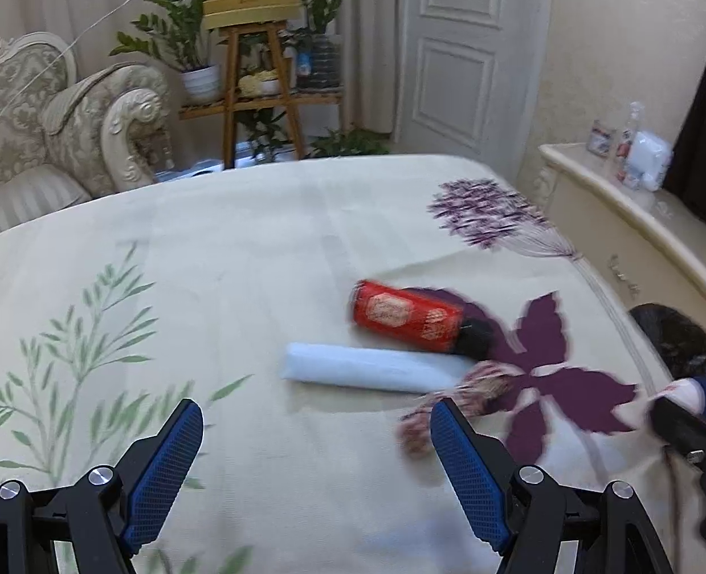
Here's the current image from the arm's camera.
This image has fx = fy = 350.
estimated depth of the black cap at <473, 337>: 15.7 cm.
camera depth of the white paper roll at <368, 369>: 14.9 cm.
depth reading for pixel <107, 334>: 16.3 cm.
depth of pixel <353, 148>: 127.7 cm.
